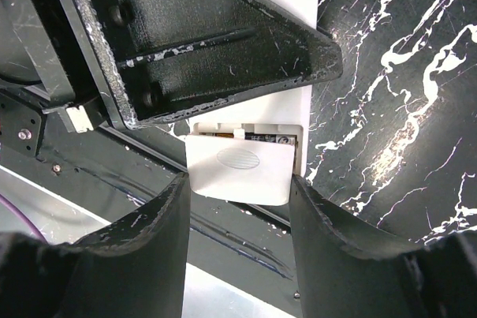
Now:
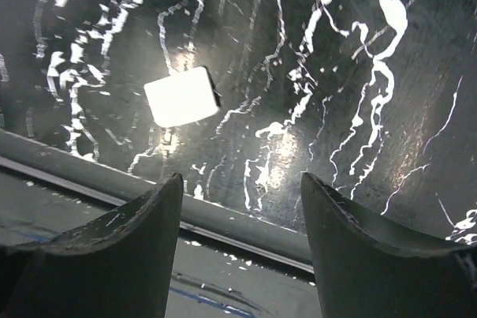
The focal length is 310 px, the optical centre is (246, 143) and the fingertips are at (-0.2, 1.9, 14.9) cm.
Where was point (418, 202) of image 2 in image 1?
[412, 210]
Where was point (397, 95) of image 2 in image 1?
[418, 140]
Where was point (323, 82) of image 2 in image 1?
[372, 122]
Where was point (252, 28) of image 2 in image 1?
[333, 77]
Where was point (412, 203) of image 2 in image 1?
[408, 210]
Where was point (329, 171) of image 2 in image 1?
[360, 180]
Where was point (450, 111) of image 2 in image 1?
[448, 157]
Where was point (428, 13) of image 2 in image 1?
[451, 94]
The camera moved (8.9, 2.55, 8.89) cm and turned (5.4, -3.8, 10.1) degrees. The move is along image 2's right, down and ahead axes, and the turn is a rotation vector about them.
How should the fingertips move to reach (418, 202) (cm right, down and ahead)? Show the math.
Match in image 1: (412, 210)
Lens distortion: small
Corrected for the turn = (412, 210) rotated by (-5.4, 3.8, -10.1) degrees = (456, 210)
Disparity in x = 456 - 418 = 38 px
Pixels from centre = 456 - 246 = 210 px
Depth = (focal length * move right - pixels from centre * move ahead) / disparity = (310 * 8.9 - 210 * 8.89) / 38 = (2759 - 1866.9) / 38 = 892.1 / 38 = 23.5 cm
Right of the camera = (x - centre x) * depth / focal length = (418 - 246) * 23.5 / 310 = 13.0 cm
Down from the camera = (y - centre y) * depth / focal length = (202 - 143) * 23.5 / 310 = 4.5 cm
Offset = (right, down, depth) - fingertips = (13.0, 4.5, 23.5) - (-0.2, 1.9, 14.9) = (13.2, 2.6, 8.6) cm
If I closed now, would that point be between the fingertips? no
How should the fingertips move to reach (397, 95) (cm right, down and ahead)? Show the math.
Match in image 1: (418, 140)
Lens distortion: small
Corrected for the turn = (418, 140) rotated by (-5.4, 3.8, -10.1) degrees = (445, 136)
Disparity in x = 445 - 397 = 48 px
Pixels from centre = 445 - 246 = 199 px
Depth = (focal length * move right - pixels from centre * move ahead) / disparity = (310 * 8.9 - 199 * 8.89) / 48 = (2759 - 1769.11) / 48 = 989.89 / 48 = 20.6 cm
Right of the camera = (x - centre x) * depth / focal length = (397 - 246) * 20.6 / 310 = 10.0 cm
Down from the camera = (y - centre y) * depth / focal length = (95 - 143) * 20.6 / 310 = -3.2 cm
Offset = (right, down, depth) - fingertips = (10.0, -3.2, 20.6) - (-0.2, 1.9, 14.9) = (10.2, -5.1, 5.7) cm
If I closed now, would that point be between the fingertips? no
